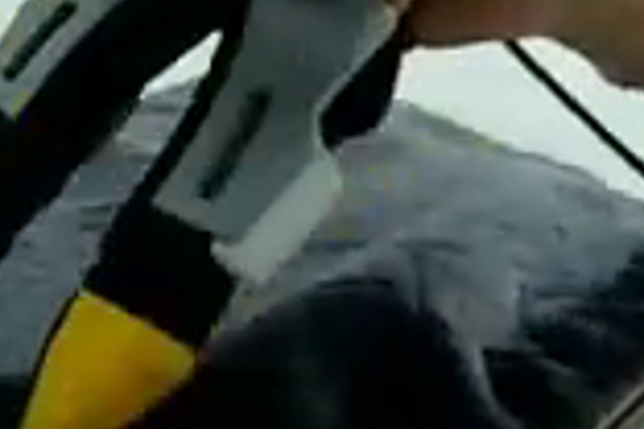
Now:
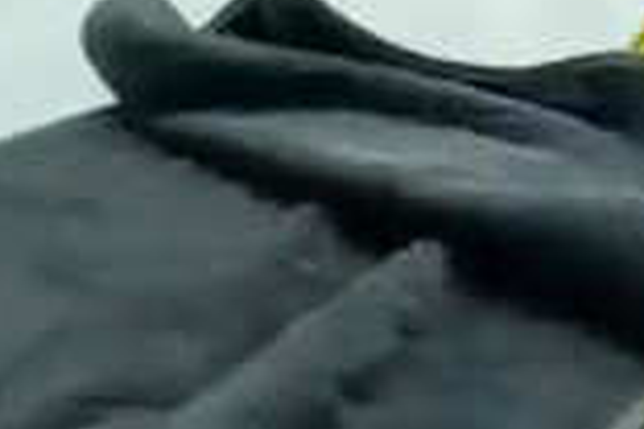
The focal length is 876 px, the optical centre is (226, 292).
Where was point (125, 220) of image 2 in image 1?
hidden
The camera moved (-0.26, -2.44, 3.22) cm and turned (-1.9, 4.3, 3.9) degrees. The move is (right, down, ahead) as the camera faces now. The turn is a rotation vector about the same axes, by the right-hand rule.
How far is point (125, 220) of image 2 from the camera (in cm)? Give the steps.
Match in image 1: hidden, so can't triangulate
Estimated depth ~ 34.5 cm
